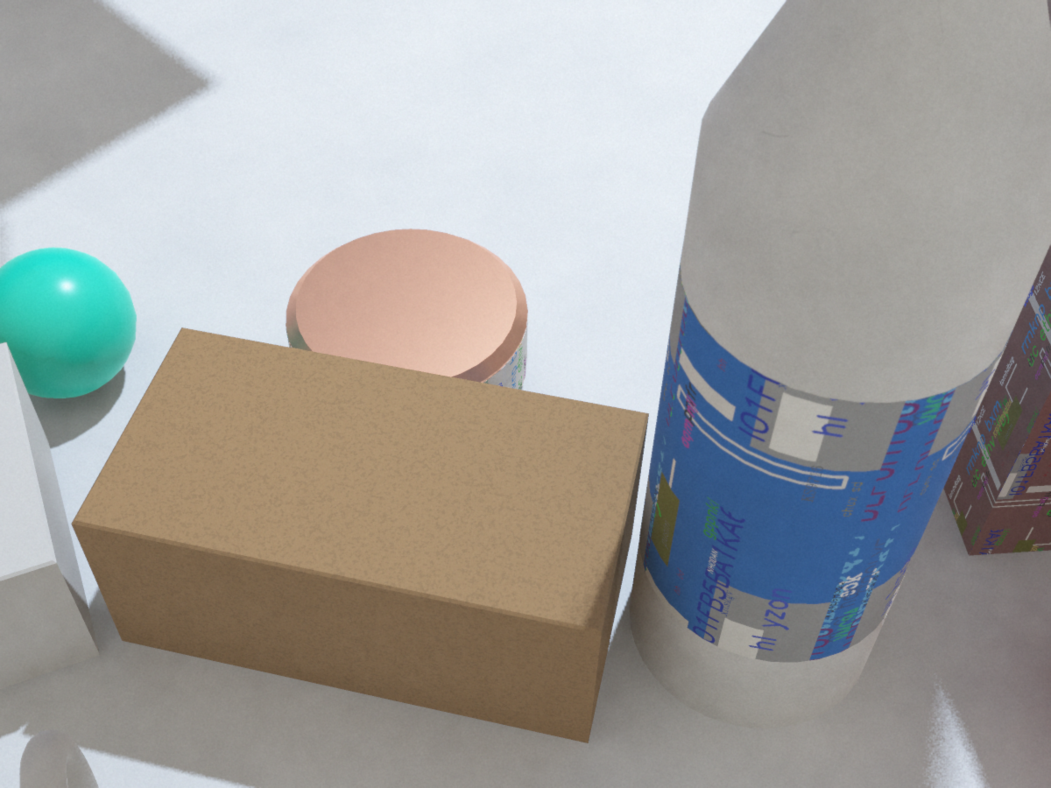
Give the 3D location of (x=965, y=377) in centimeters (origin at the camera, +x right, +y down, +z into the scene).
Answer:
(9.3, -0.3, 27.1)

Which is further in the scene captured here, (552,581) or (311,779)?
(311,779)

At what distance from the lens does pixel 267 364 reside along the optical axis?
0.388m

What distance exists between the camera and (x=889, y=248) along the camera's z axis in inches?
9.44

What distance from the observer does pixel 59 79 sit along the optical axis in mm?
587

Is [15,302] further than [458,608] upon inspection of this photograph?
Yes

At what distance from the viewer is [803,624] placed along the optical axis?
33.7cm

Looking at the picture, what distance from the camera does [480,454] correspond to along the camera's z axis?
367 mm

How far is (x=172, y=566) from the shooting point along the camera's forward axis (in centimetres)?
35.5

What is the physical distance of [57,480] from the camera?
43.6 cm

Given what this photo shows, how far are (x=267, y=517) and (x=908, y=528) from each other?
0.554ft

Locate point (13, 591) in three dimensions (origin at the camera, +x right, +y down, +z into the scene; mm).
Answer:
(-142, 55, 356)

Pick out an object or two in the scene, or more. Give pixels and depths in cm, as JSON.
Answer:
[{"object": "ball", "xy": [65, 320], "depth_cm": 42.6}]

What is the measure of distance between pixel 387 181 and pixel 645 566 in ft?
0.797

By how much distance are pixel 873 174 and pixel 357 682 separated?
0.225 m

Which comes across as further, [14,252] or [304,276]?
[14,252]

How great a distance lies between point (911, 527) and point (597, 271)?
0.220m

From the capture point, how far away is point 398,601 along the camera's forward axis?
34.1cm
